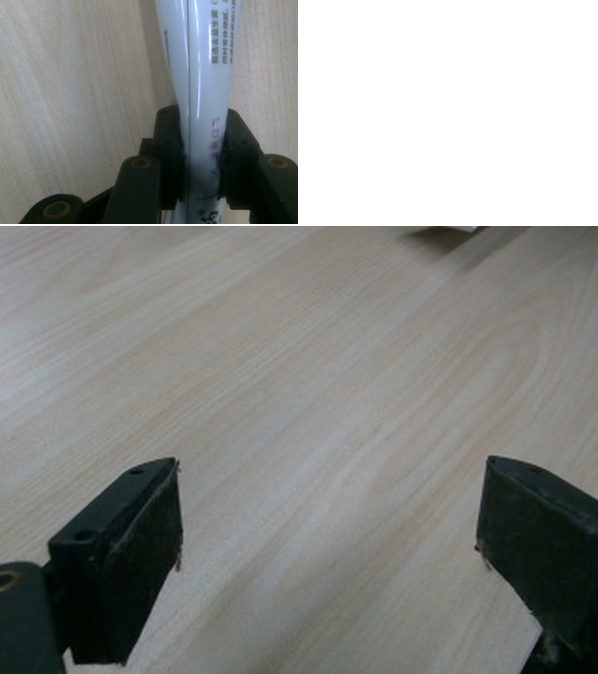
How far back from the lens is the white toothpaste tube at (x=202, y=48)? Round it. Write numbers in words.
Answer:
seven centimetres
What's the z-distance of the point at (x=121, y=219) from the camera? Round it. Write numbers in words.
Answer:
five centimetres
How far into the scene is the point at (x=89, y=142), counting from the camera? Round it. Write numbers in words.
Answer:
twelve centimetres
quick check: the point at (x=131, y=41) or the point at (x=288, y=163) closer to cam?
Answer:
the point at (x=288, y=163)
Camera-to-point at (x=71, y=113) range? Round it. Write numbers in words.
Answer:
eleven centimetres
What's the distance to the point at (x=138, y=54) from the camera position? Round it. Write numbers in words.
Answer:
ten centimetres
